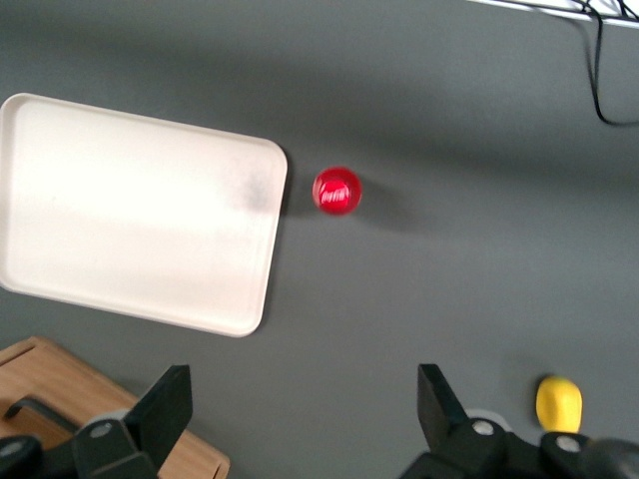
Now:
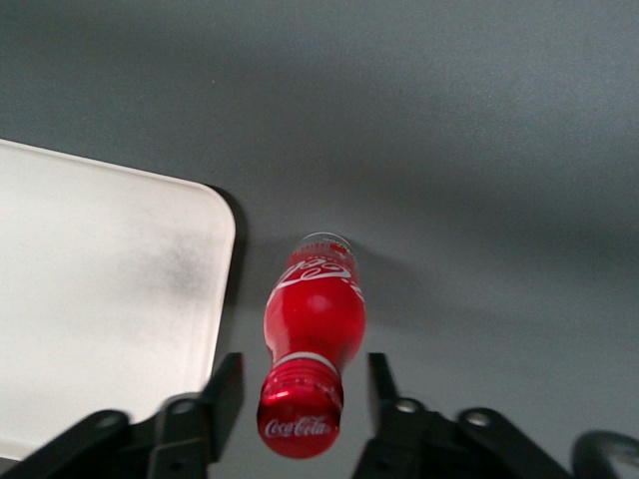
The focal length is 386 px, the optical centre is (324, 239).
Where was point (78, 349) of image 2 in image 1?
[189, 247]
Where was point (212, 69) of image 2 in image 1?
[273, 76]
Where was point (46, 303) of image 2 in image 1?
[171, 218]
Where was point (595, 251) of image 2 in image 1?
[500, 176]
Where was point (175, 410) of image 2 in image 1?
on the gripper
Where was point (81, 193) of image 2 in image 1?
[196, 149]
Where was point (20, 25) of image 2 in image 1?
[168, 56]
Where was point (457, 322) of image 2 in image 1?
[420, 223]
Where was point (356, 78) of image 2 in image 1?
[355, 79]
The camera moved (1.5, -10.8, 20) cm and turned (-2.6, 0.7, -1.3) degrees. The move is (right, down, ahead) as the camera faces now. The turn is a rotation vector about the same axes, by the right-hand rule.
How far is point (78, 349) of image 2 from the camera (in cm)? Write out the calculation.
Match in image 1: (189, 247)
Lens distortion: small
With the camera's turn undone = (189, 247) rotated by (2.6, -0.7, 1.3) degrees = (184, 226)
Parallax in y = 226 - 349 = -123 px
Pixels from centre = 226 - 239 = -13 px
Depth = (focal length * move down - pixels from centre * move ahead) / parallax = (386 * (-10.8) - (-13) * 20) / (-123) = (-4168.8 - (-260)) / (-123) = -3908.8 / (-123) = 31.8 cm
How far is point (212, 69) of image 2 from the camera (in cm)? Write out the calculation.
Match in image 1: (273, 76)
Lens distortion: small
With the camera's turn undone = (273, 76) rotated by (2.6, -0.7, 1.3) degrees = (271, 53)
Parallax in x = 271 - 212 = 59 px
Pixels from centre = 271 - 324 = -53 px
Depth = (focal length * move right - pixels from centre * move ahead) / parallax = (386 * 1.5 - (-53) * 20) / 59 = (579 - (-1060)) / 59 = 1639 / 59 = 27.8 cm
